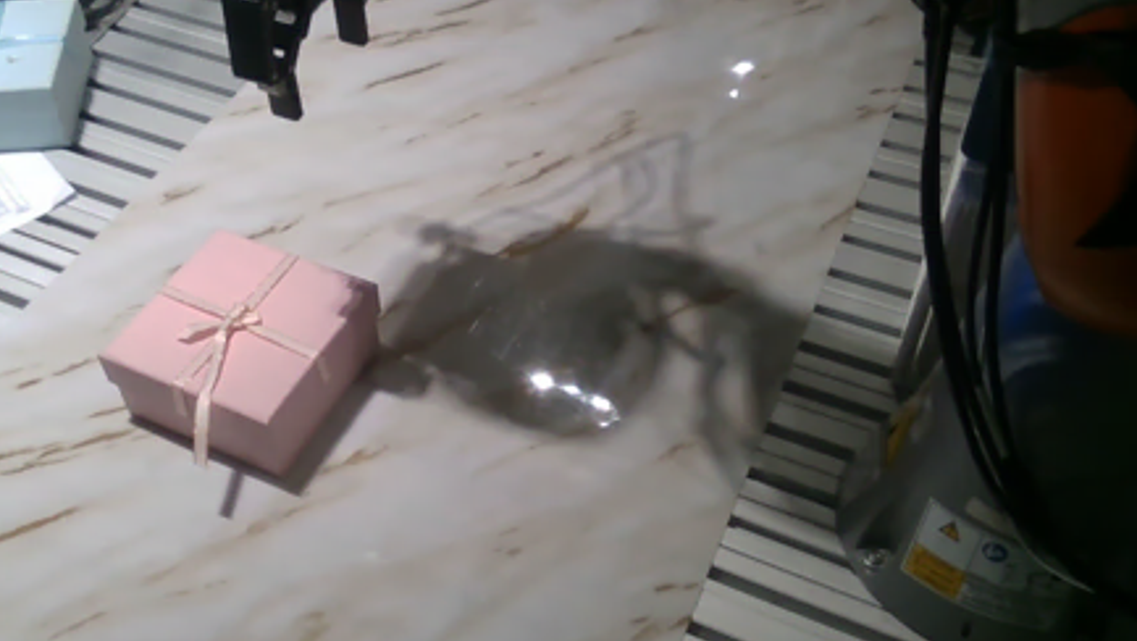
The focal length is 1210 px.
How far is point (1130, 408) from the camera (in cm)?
65.0
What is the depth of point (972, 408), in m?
0.69
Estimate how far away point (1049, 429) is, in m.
0.66
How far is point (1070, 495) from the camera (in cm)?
66.8
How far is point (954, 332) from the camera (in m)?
0.71
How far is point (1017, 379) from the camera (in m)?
0.67
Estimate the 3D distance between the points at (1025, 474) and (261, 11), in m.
0.52
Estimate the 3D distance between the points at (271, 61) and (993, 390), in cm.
47.0
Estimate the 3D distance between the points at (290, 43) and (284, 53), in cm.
0.7
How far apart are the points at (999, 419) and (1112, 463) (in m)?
0.06
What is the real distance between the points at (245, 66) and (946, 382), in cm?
46.6
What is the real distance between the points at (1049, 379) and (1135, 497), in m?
0.08
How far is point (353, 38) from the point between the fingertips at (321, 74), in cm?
4.3
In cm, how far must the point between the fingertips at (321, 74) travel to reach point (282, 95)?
6.0
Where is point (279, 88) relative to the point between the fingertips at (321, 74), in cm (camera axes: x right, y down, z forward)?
-2.0, 2.0, -5.7
